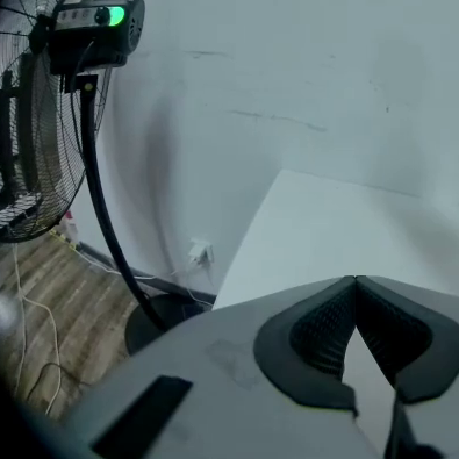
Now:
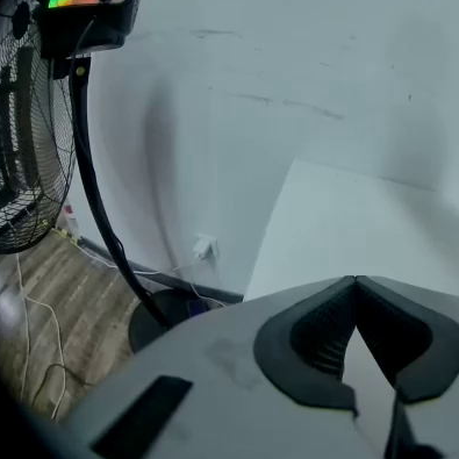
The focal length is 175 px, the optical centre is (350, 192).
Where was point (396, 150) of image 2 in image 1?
[378, 159]
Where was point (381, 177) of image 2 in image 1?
[365, 184]
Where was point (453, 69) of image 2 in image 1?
[431, 80]
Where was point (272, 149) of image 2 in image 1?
[262, 160]
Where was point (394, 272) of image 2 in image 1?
[359, 265]
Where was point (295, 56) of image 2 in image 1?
[282, 75]
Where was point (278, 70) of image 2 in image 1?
[266, 88]
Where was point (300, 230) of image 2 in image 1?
[278, 228]
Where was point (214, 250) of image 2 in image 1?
[209, 255]
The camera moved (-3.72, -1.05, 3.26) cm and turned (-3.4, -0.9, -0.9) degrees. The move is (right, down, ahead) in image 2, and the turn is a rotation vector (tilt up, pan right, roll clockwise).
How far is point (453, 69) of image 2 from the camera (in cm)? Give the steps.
Match in image 1: (431, 80)
Lens distortion: too large to triangulate
Estimated depth ~ 40.5 cm
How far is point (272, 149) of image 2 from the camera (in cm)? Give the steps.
Match in image 1: (262, 160)
Lens distortion: too large to triangulate
Estimated depth ~ 41.8 cm
